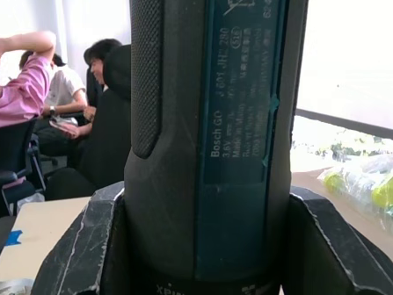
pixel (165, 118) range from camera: 6cm.
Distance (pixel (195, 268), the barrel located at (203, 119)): 3cm.
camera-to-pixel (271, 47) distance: 6cm.
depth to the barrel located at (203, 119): 6cm.
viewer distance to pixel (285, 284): 8cm.
